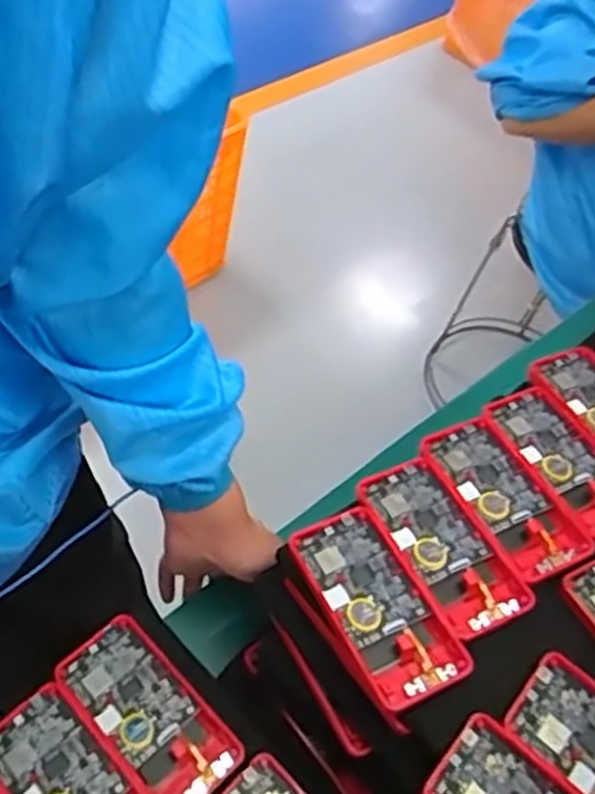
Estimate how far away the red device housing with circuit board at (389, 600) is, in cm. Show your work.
Edge pixels: (307, 527), (433, 696)
Physical span ≈ 13.2 cm
Apparent span = sqrt((433 - 307)^2 + (696 - 527)^2) = 211 px
Focal length ≈ 810 px
Distance from the camera = focal length * physical span / apparent span = 810 * 13.2 / 211 = 50.7 cm
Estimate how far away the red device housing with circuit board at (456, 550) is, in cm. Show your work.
Edge pixels: (392, 467), (504, 624)
Physical span ≈ 12.8 cm
Apparent span = sqrt((504 - 392)^2 + (624 - 467)^2) = 193 px
Distance from the camera = focal length * physical span / apparent span = 810 * 12.8 / 193 = 53.7 cm
